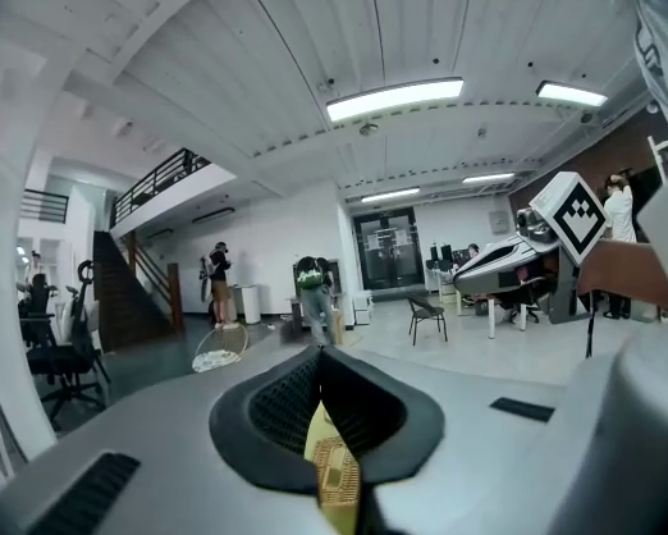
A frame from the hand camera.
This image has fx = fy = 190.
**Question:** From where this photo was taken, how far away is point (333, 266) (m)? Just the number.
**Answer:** 3.40

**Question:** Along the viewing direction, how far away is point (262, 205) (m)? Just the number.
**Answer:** 3.65

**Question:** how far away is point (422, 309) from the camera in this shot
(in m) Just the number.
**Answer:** 2.61

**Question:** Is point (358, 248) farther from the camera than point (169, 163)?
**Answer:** Yes

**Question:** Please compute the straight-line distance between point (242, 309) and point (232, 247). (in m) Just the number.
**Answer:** 1.35

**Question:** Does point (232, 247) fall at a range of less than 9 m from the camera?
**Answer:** Yes

